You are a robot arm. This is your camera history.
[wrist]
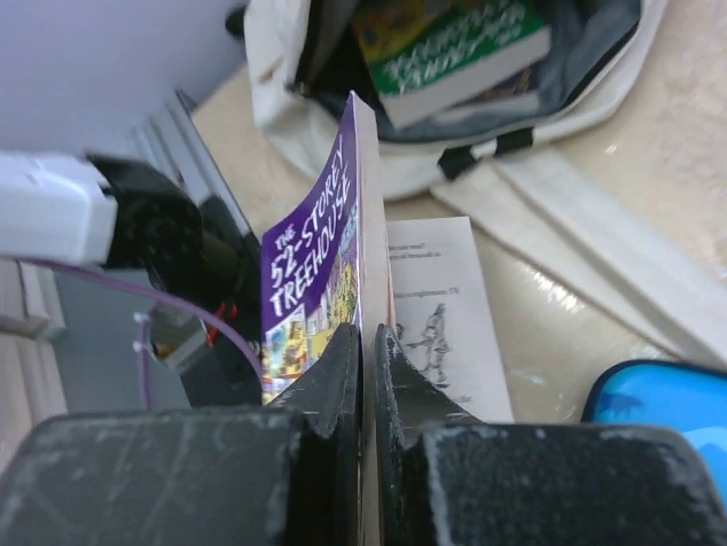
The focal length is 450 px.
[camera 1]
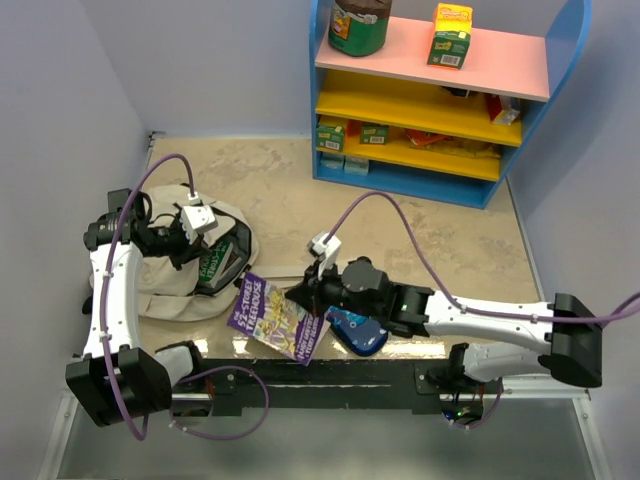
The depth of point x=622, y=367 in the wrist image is 25.5 cm.
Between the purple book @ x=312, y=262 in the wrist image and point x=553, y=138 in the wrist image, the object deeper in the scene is point x=553, y=138 in the wrist image.
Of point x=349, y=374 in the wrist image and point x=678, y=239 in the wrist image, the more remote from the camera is point x=678, y=239 in the wrist image.
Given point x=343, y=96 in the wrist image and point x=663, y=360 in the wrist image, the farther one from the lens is point x=343, y=96 in the wrist image.
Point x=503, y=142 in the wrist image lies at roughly 32.2 cm from the camera.
